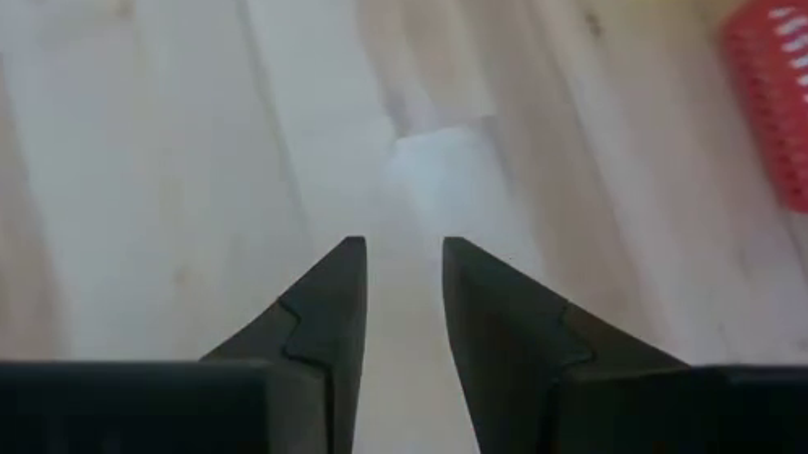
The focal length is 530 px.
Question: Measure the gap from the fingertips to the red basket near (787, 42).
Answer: Roughly 18.7 cm

